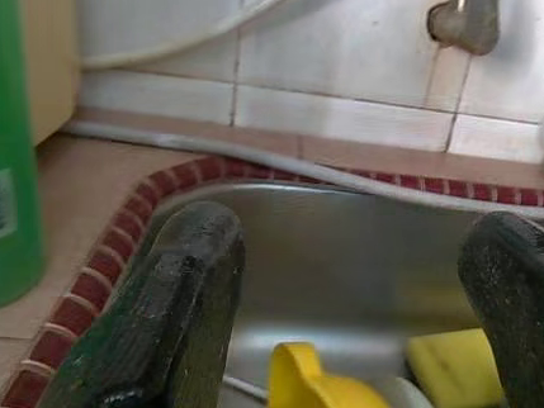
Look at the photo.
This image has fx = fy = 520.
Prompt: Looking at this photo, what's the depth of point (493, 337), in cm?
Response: It's roughly 9.1 cm from the lens.

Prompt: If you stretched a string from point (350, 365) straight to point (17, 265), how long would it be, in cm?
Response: Roughly 28.0 cm in a straight line.

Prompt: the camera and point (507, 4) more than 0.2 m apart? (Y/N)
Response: Y.

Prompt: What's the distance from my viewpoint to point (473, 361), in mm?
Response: Estimated at 384 mm.

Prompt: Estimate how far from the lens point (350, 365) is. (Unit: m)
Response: It's roughly 0.412 m from the lens.

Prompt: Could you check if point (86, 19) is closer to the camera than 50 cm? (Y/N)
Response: Y.

